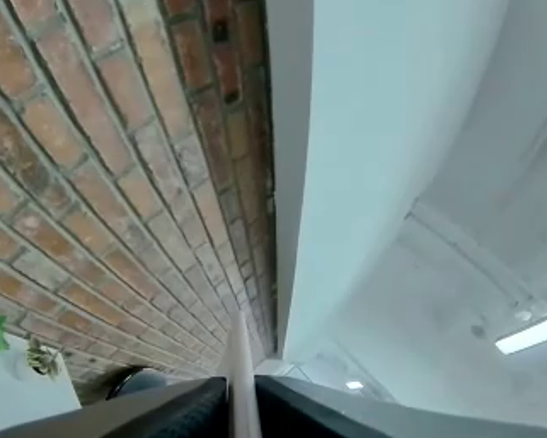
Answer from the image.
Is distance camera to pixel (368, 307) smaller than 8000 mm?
yes

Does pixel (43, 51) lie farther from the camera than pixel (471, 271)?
no

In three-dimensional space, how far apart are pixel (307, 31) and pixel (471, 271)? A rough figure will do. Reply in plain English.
~2267 mm

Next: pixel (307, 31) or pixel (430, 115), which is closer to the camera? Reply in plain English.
Pixel (307, 31) is closest.

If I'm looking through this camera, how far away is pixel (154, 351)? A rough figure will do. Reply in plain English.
826 mm.

